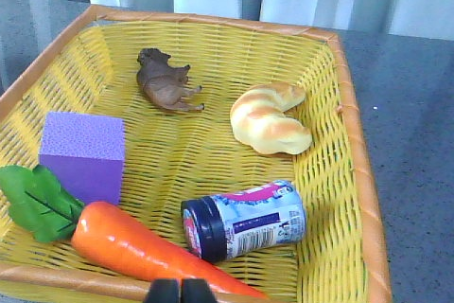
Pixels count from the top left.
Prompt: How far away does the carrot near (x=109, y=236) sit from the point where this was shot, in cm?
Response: 31.1 cm

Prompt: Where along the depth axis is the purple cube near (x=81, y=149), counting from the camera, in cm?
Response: 33.9 cm

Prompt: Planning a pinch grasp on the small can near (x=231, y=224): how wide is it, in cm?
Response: 4.1 cm

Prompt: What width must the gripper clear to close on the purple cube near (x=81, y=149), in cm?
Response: 5.9 cm

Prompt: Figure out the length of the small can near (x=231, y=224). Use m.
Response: 0.086 m

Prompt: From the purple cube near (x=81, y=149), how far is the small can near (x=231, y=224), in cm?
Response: 12.1 cm

